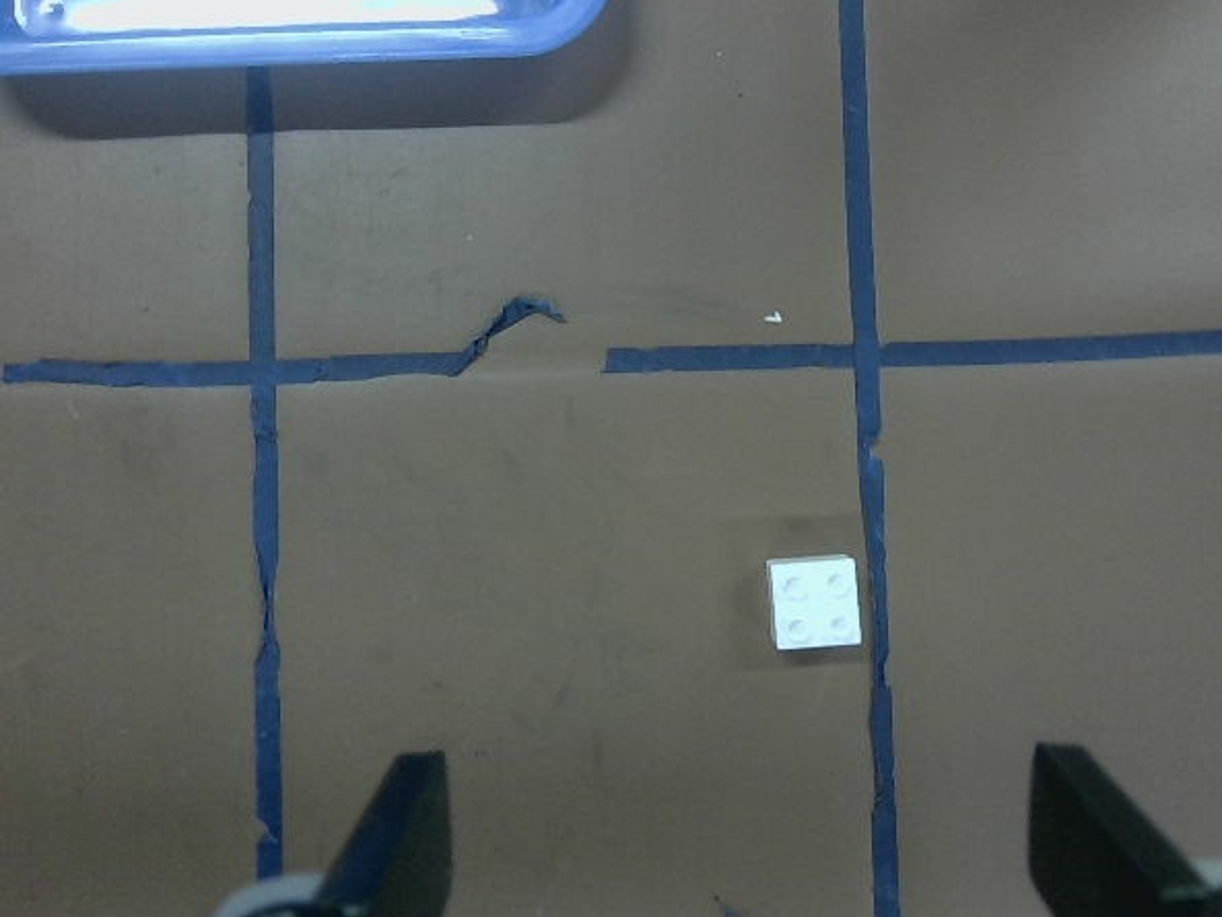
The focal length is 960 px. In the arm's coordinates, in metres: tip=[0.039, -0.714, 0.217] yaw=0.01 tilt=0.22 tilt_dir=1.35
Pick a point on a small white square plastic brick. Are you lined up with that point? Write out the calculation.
Small white square plastic brick: pixel (812, 590)
Spot straight below the gripper: (670, 631)
Gap right in the image ≈ 0.052 m
Gap up in the image ≈ 0.015 m
Image right, in the arm's axes = (cos(yaw), sin(yaw)) = (cos(0.01), sin(0.01)) = (1.000, 0.010)
Image up, in the arm's axes = (-sin(yaw), cos(yaw)) = (-0.010, 1.000)
Move = gap right × image right + gap up × image up = 0.052 × (1.000, 0.010) + 0.015 × (-0.010, 1.000) = (0.052, 0.016) m
Goal = tip + move = (0.039, -0.714) + (0.052, 0.016) = (0.091, -0.698) m
Distance to move = √(0.052² + 0.016²) = 0.054 m
Lined up (within 0.02 m)? 0.054 ≥ 0.02, so no
